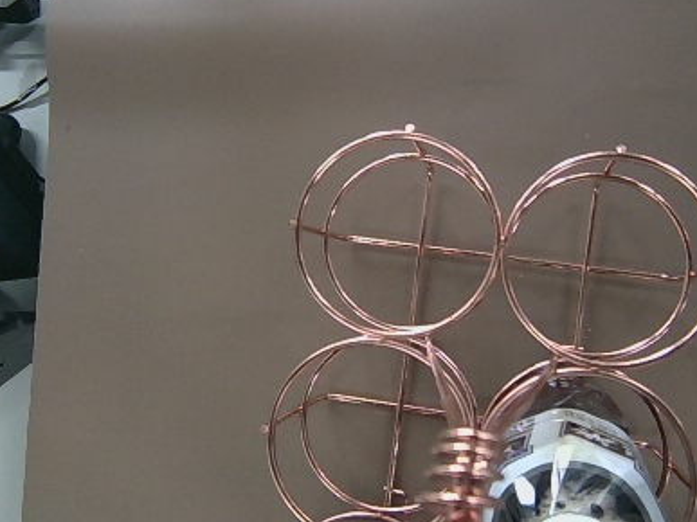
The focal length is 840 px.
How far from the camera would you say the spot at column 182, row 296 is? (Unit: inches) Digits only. 19.1
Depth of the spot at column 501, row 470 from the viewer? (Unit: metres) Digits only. 0.300
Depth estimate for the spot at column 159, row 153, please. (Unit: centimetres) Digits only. 49.2
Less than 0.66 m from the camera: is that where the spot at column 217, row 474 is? yes
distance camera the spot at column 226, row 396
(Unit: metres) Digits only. 0.477
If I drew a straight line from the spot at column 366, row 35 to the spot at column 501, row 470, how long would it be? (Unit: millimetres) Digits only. 275
